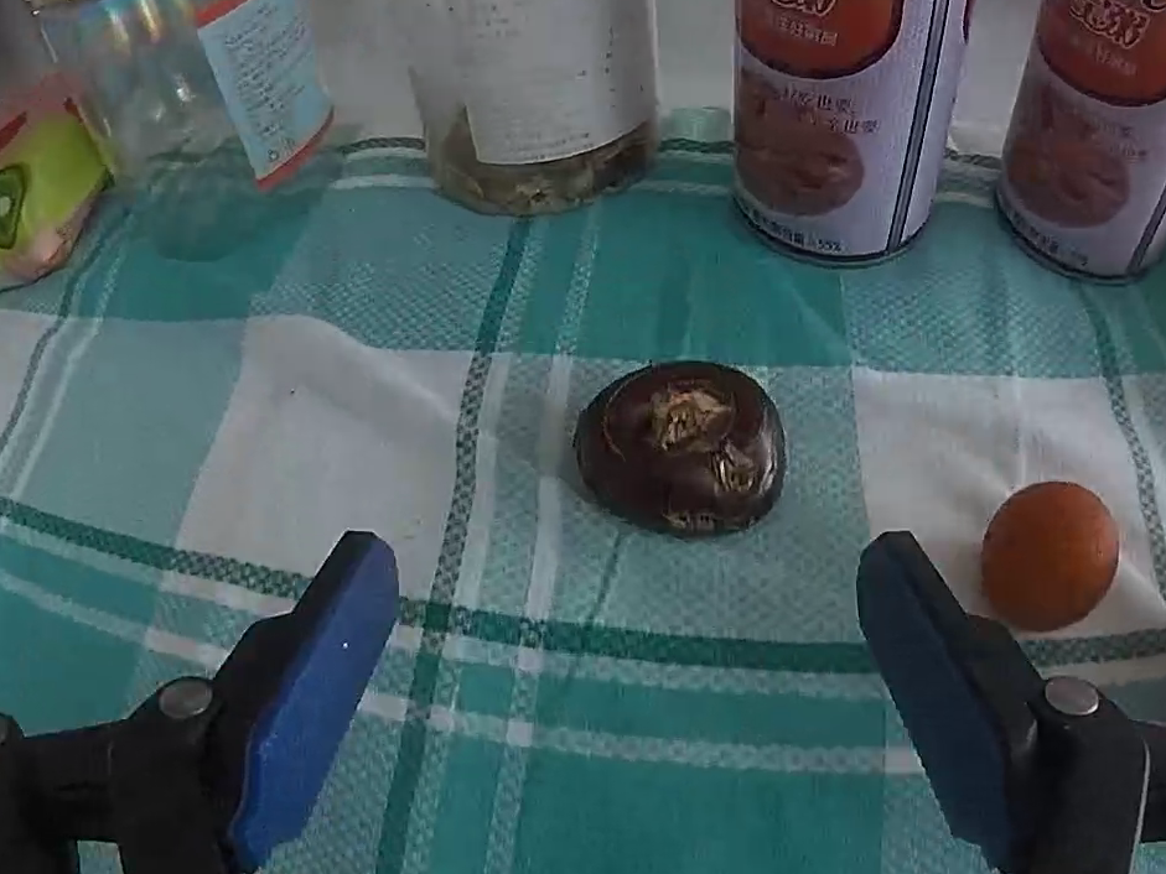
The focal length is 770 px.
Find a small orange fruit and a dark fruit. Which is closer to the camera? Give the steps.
Small orange fruit: pixel (1048, 544), depth ~ 13.1 cm
Dark fruit: pixel (677, 443), depth ~ 15.9 cm
Comparison: 13.1 < 15.9
Closer: small orange fruit
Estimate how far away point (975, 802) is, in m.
0.066
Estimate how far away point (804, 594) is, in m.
0.156
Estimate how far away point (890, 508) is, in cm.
16.7
